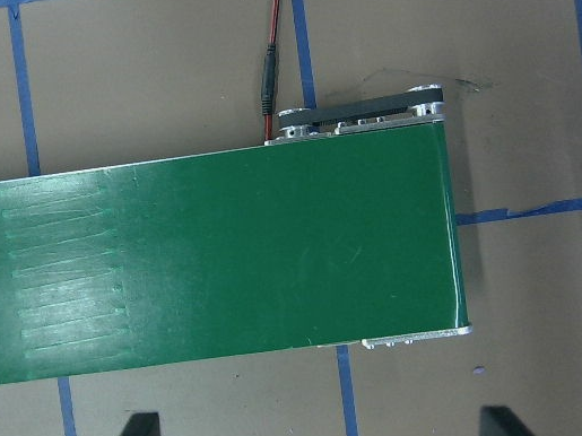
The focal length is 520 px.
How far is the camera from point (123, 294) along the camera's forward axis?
0.376 m

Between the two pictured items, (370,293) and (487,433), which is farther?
(370,293)

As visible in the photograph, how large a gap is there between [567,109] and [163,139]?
339 millimetres

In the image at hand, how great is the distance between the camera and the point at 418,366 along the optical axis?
44.4cm

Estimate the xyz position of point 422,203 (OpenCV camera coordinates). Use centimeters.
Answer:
(9.4, -1.0, 37.7)

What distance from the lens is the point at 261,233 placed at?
1.235ft

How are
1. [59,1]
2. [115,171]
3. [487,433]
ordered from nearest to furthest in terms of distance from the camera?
[487,433] < [115,171] < [59,1]

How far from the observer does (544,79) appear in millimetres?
439

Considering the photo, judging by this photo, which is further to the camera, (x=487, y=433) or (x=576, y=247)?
(x=576, y=247)

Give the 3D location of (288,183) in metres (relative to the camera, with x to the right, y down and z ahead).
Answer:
(-0.002, -0.025, 0.375)

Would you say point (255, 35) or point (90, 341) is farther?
point (255, 35)

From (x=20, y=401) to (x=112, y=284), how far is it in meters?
0.166

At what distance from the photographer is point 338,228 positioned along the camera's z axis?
0.377 metres

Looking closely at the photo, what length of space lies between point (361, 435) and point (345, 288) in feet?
0.503

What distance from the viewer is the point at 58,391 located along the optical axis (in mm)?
444

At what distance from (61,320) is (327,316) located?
0.193 meters

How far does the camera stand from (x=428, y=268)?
37.7 centimetres

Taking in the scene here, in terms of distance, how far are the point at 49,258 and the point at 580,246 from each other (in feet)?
1.392

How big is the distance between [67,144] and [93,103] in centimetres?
4.1

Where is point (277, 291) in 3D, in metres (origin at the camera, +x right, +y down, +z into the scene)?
(-0.010, 0.054, 0.377)

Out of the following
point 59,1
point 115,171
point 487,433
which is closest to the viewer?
point 487,433

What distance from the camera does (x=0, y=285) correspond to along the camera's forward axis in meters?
0.375

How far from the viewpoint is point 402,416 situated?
0.445m
